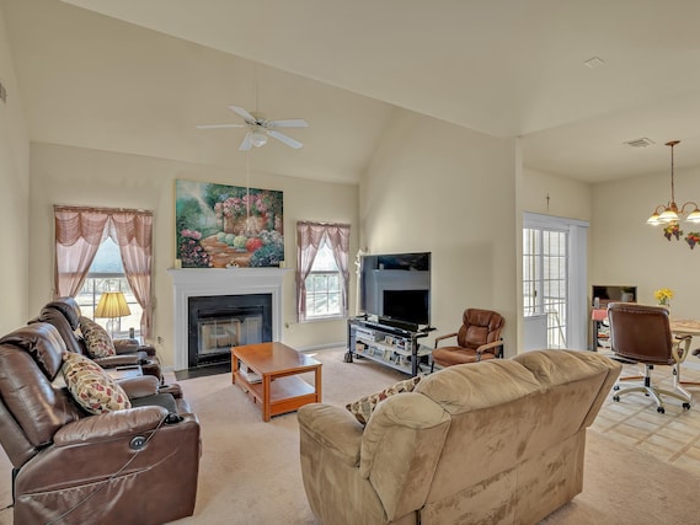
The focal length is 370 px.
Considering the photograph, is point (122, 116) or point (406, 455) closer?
point (406, 455)

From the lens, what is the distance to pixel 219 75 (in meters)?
4.47

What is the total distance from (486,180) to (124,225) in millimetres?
4640

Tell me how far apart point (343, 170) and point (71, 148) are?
379 centimetres

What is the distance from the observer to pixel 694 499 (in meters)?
2.28

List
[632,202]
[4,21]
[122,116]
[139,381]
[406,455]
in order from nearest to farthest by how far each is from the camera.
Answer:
[406,455] < [139,381] < [4,21] < [122,116] < [632,202]

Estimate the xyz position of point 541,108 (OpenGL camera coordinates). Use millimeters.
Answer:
(1758, 1409, -3342)

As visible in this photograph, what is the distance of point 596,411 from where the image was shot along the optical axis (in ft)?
6.93

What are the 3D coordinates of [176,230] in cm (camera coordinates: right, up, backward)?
(-243, 45, -515)

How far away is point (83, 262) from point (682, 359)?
6.91 meters

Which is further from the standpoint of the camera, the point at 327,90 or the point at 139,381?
the point at 327,90

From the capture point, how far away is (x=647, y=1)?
6.34ft

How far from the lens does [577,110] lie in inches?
131

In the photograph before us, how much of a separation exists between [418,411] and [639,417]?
11.1 feet

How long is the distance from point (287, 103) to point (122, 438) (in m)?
4.34

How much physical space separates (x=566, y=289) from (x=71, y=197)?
7.21 metres

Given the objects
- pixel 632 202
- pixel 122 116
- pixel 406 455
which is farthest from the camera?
pixel 632 202

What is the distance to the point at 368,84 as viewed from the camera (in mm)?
2928

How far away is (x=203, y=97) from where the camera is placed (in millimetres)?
4633

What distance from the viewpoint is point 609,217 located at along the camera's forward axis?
236 inches

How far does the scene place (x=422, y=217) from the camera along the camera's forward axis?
212 inches

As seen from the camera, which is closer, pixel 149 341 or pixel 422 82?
pixel 422 82

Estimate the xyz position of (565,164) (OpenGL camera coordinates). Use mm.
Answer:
(3032, 1386, -5133)
